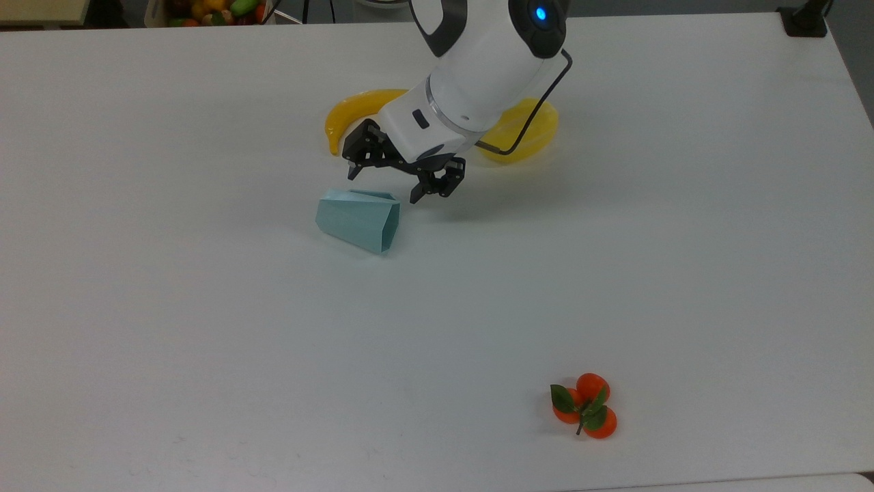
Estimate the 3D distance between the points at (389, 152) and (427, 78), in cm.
12.5
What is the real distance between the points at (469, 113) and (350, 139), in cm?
19.6
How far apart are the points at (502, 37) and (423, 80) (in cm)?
12.6
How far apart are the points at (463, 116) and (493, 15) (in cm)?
10.9
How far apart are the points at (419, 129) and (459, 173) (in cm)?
14.5
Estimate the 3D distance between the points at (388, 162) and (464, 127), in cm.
14.6
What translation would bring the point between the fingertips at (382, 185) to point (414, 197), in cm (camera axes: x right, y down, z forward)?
4.2, 1.6, 0.5
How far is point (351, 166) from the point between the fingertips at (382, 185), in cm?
6.0
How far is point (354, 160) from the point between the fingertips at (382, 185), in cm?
6.8
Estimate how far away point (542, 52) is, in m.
0.546
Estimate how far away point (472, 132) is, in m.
0.639
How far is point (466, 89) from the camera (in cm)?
58.7
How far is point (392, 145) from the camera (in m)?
0.723
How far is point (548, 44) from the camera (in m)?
0.547
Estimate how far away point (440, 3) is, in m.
0.574
